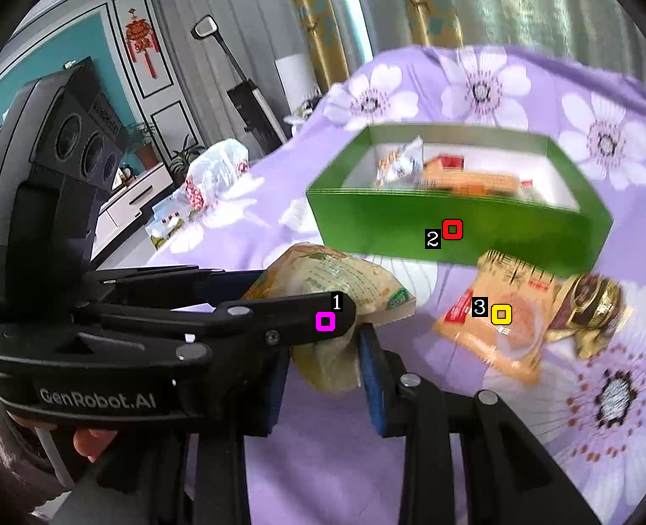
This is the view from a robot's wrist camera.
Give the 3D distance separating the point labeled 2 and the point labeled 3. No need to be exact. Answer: 8 centimeters
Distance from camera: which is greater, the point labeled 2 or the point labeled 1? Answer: the point labeled 2
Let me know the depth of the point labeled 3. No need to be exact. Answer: 13 centimeters
